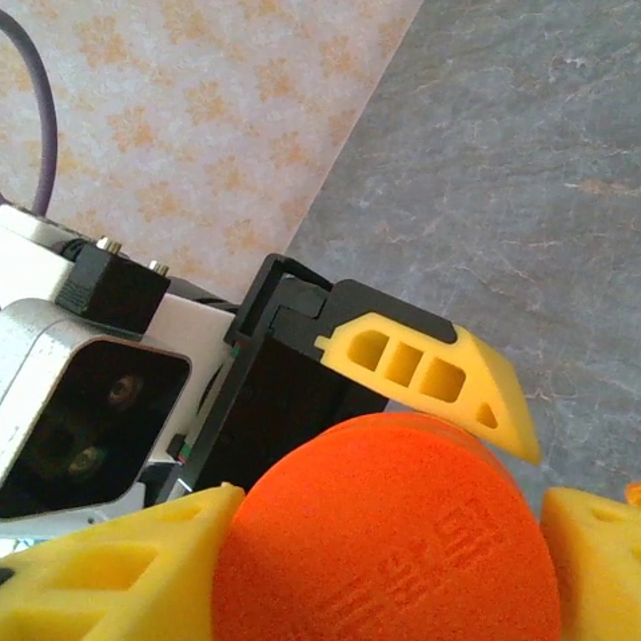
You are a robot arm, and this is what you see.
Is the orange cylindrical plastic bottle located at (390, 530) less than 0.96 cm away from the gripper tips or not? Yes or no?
No
